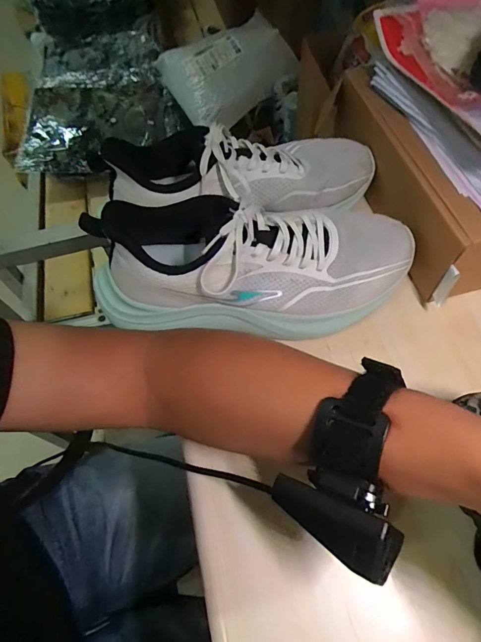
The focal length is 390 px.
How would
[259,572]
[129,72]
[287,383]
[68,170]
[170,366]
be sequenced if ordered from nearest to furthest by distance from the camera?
[287,383], [170,366], [259,572], [68,170], [129,72]

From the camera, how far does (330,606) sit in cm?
26.5

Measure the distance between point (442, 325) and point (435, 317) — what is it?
10mm

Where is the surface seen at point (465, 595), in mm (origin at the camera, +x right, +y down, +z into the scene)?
(155, 188, 265)

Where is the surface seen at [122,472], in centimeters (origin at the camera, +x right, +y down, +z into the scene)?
(-15.6, 20.0, 50.9)

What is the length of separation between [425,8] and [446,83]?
0.096 m

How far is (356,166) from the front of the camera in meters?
0.390

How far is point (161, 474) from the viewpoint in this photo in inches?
20.36

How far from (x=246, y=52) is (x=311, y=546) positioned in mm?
952

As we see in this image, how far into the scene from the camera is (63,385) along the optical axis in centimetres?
23.6

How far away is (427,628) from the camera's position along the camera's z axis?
258 mm

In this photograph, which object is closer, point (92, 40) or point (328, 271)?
point (328, 271)

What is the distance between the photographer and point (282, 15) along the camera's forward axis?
45.19 inches

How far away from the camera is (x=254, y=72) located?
840mm

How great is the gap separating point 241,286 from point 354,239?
11.5cm

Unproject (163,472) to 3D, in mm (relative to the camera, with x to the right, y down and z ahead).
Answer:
(-104, 203, 520)

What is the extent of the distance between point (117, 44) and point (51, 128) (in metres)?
0.462

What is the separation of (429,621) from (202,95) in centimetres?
100.3

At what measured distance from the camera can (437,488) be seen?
0.619 ft

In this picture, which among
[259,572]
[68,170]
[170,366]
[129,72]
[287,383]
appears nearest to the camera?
[287,383]

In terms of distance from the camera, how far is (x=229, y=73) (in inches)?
34.09

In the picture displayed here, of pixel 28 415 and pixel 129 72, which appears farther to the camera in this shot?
pixel 129 72

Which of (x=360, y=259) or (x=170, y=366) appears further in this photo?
(x=360, y=259)
